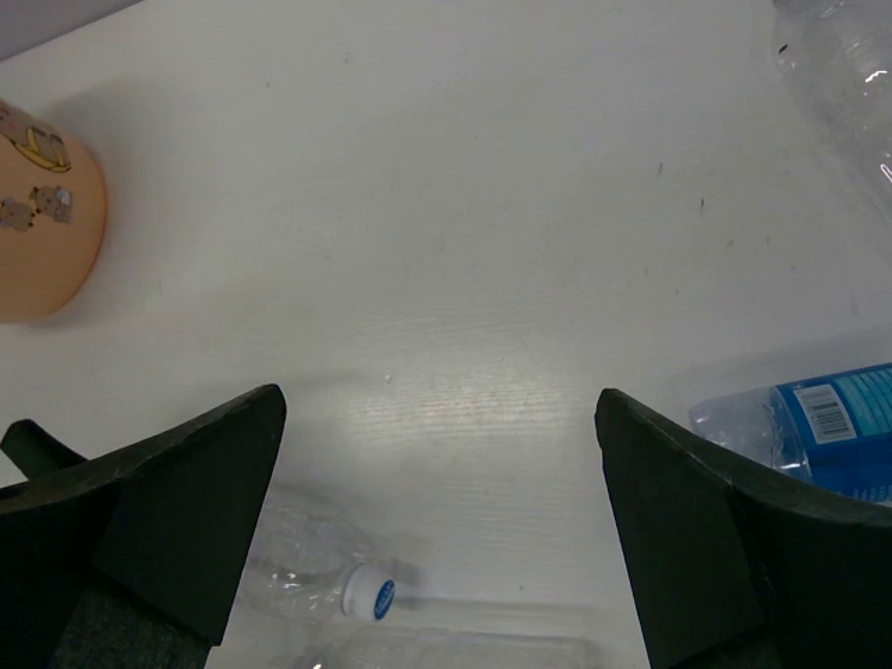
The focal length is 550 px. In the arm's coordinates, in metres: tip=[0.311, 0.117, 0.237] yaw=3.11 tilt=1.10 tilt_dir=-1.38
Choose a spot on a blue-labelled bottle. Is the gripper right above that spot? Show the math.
Blue-labelled bottle: pixel (823, 425)
Going straight down, the gripper lands at: (585, 417)
Gap right in the image ~ 0.118 m
Gap up in the image ~ -0.006 m
Image right, in the arm's axes = (cos(yaw), sin(yaw)) = (cos(3.11), sin(3.11)) = (-1.000, 0.032)
Image up, in the arm's axes = (-sin(yaw), cos(yaw)) = (-0.032, -1.000)
Move = gap right * image right + gap up * image up = 0.118 * (-1.000, 0.032) + (-0.006) * (-0.032, -1.000) = (-0.118, 0.010) m
New position = tip + move = (0.311, 0.117) + (-0.118, 0.010) = (0.193, 0.127) m
Length of the move = sqrt((-0.118)**2 + 0.010**2) = 0.118 m
Lined up (within 0.02 m)? 0.118 >= 0.02, so no
